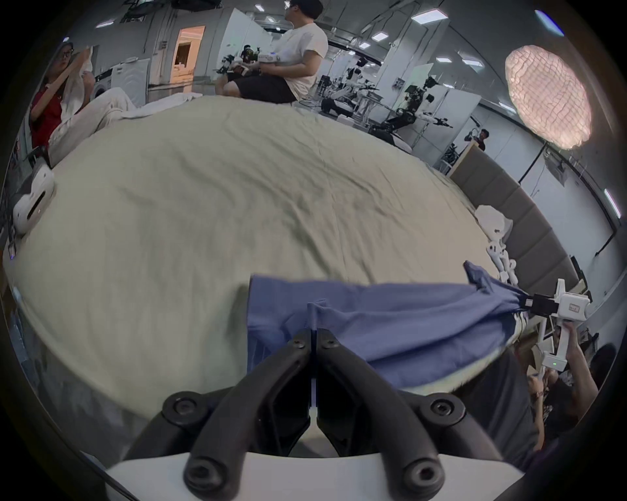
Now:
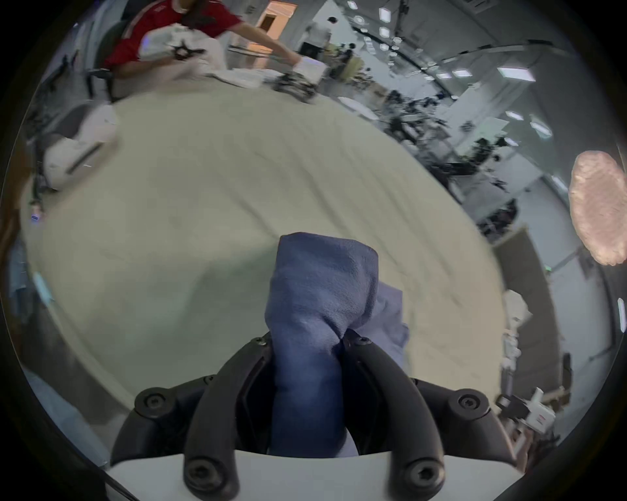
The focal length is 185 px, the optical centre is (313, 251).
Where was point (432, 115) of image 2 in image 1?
[359, 83]
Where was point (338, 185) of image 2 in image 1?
[214, 145]
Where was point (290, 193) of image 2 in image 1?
[166, 162]
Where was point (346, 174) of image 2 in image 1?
[225, 136]
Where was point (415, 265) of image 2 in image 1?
[306, 180]
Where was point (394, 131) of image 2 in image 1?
[328, 111]
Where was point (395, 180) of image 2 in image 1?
[290, 130]
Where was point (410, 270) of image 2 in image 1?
[296, 184]
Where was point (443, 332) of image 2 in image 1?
[369, 236]
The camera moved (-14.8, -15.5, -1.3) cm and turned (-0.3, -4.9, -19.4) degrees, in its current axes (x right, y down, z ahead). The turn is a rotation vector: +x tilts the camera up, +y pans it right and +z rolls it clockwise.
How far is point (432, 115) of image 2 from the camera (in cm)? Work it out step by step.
Match in image 1: (359, 83)
Lens distortion: too large to triangulate
Depth ≈ 257.3 cm
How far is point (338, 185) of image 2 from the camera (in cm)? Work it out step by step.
Match in image 1: (214, 145)
Lens distortion: too large to triangulate
Depth ≈ 34.5 cm
